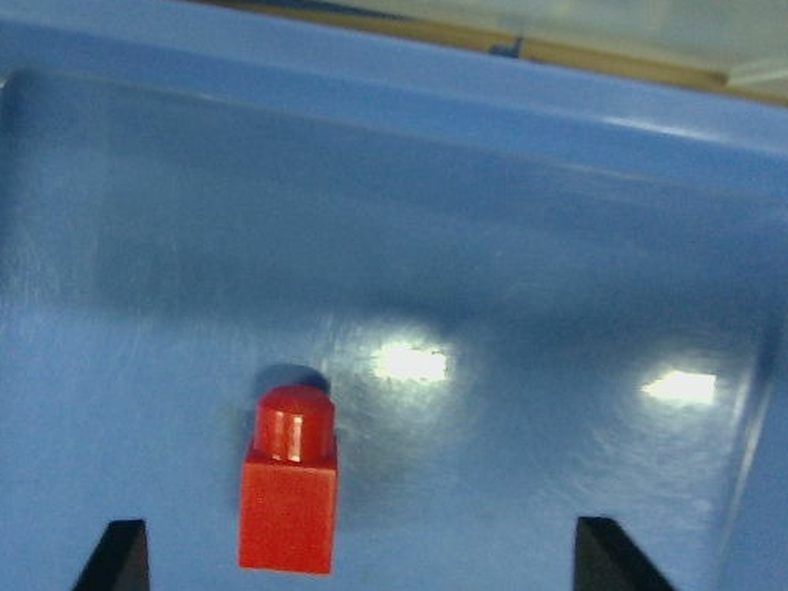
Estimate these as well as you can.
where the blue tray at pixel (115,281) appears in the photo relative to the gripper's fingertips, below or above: Above.
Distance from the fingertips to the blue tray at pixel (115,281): 14 centimetres.
